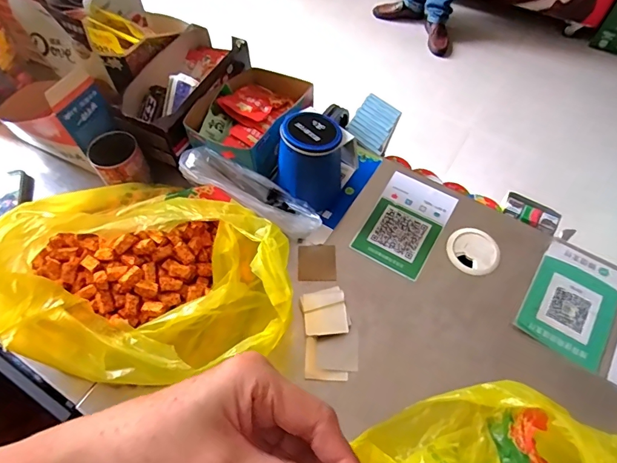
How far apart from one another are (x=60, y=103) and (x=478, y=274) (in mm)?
557

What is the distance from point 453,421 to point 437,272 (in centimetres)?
18.8

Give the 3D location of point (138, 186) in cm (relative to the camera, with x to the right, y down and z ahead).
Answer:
(-21.5, -5.7, 52.8)

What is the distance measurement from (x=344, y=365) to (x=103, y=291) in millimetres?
275

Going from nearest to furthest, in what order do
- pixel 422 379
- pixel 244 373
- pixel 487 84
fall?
pixel 244 373 < pixel 422 379 < pixel 487 84

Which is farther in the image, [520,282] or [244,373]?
[520,282]

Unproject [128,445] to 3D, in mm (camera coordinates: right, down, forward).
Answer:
(-79, 93, 182)

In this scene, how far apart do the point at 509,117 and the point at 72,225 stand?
1863 mm

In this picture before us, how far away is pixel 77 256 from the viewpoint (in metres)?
0.48

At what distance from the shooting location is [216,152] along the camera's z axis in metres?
0.55

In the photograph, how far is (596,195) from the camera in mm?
1576

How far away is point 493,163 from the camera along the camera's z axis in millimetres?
1673

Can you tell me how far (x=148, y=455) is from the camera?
0.18m

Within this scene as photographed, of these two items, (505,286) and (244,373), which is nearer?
(244,373)

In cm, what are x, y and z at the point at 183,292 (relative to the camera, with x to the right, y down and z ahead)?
(-13.6, 6.6, 45.2)

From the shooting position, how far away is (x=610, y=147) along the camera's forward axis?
1.75m

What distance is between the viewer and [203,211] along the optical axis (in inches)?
16.50

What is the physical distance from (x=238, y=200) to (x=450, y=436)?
13.15 inches

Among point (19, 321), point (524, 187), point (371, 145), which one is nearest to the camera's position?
point (19, 321)

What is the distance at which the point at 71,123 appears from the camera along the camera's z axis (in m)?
0.52

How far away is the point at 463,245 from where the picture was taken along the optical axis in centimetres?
55.1

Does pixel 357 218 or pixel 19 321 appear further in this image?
pixel 357 218

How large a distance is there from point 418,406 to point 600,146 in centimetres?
182.9
